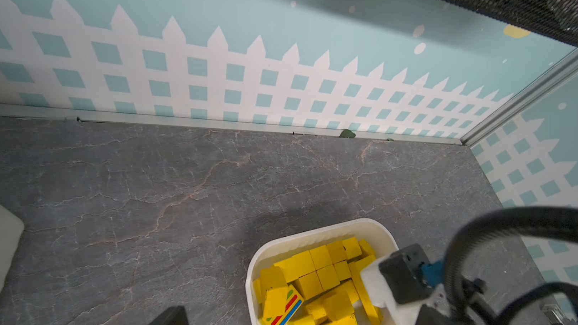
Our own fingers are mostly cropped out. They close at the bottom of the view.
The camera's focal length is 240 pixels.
The yellow block at pixel column 328, row 277: left or right of the hand? Right
